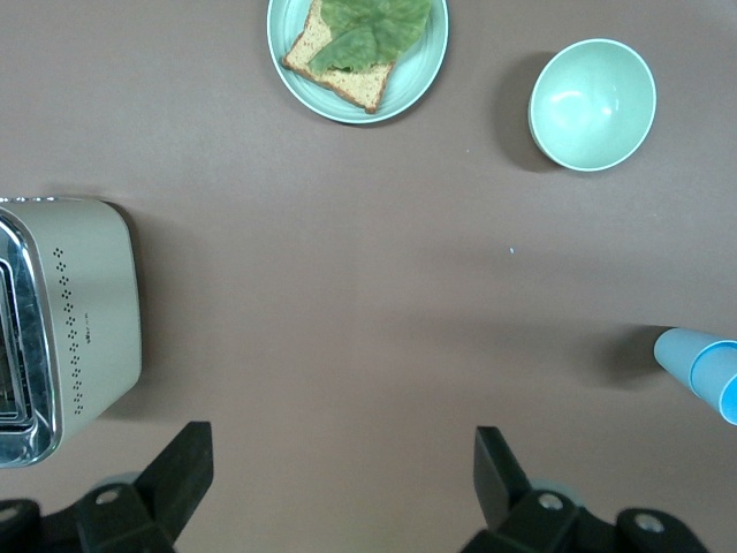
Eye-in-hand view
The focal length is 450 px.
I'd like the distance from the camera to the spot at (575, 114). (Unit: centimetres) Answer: Around 51.6 centimetres.
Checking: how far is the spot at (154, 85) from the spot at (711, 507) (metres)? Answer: The distance is about 0.926 metres.
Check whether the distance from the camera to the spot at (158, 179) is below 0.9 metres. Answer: yes
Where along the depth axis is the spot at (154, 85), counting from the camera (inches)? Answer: 20.5 inches from the camera.
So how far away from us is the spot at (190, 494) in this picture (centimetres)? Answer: I'd say 13.3 centimetres.
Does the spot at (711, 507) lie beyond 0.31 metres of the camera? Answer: yes
